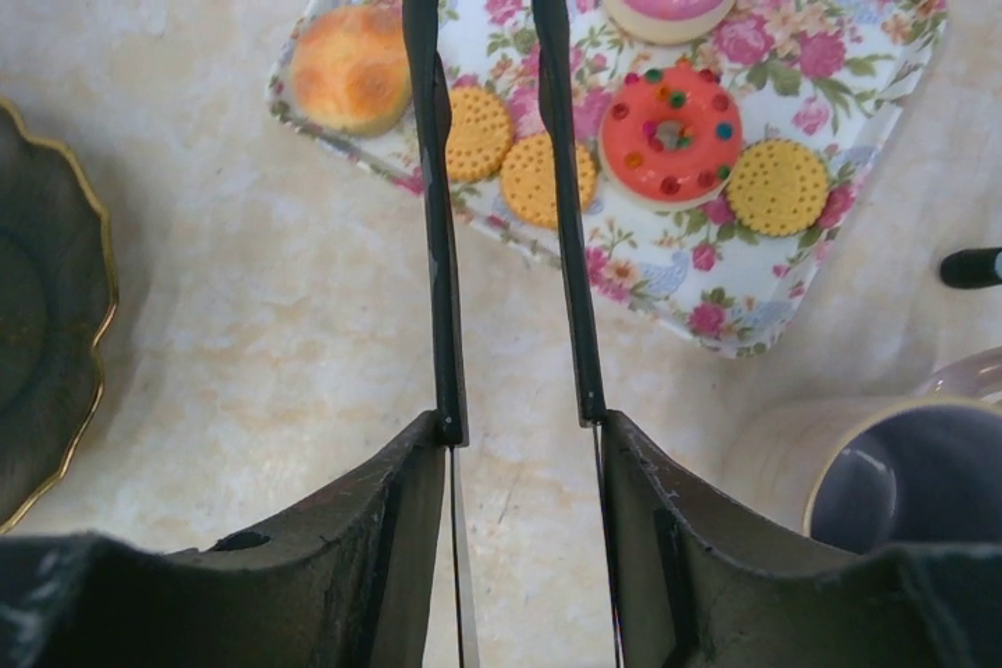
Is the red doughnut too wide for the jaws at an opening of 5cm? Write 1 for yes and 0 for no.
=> 1
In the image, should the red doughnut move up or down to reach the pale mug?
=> down
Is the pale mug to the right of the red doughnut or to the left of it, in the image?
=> right
